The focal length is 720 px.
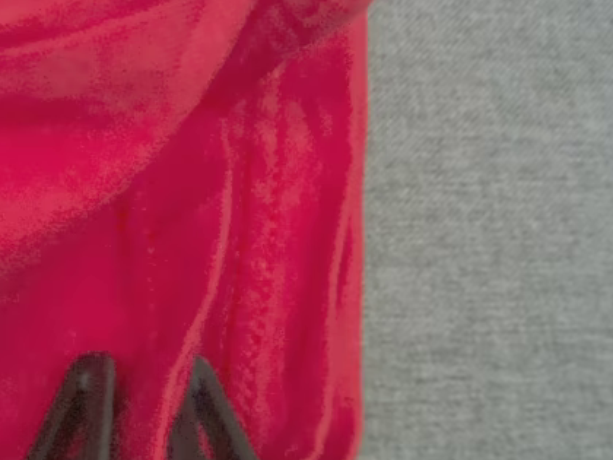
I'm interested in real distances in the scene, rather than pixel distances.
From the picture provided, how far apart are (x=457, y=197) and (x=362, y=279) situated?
0.02 meters

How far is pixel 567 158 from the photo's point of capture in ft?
0.47

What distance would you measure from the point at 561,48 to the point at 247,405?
0.301 feet

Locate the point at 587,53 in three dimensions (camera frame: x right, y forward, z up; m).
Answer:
(0.050, 0.154, 0.032)

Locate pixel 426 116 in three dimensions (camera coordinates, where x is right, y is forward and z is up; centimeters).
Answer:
(1.9, 13.6, 1.9)

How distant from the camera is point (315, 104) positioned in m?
0.12

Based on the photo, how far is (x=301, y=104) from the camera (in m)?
0.12

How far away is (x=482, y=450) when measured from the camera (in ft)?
0.38

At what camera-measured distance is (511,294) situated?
0.13 metres

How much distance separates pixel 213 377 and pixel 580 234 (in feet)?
0.24

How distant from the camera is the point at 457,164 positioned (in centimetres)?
13.5

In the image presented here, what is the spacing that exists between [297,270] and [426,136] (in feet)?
0.12

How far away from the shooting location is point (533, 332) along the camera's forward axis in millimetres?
127

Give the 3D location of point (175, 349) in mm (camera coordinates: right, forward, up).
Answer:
(-17, 97, -16)

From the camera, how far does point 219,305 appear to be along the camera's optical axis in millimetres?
108

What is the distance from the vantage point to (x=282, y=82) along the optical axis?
0.402ft
